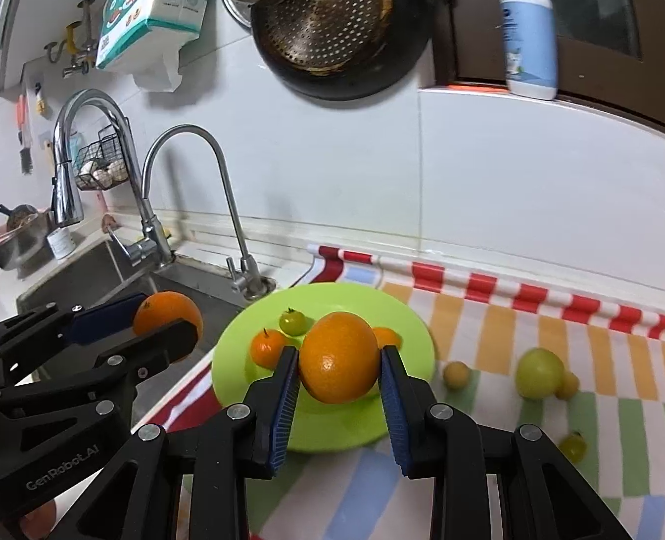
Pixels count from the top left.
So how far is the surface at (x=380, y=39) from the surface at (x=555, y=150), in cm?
20.8
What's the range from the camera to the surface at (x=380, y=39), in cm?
22.8
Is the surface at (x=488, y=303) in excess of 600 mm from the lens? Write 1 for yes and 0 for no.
0
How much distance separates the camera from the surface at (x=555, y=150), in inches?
9.2
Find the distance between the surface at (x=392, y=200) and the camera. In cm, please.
36.5
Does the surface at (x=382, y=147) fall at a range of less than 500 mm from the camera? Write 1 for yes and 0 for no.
1
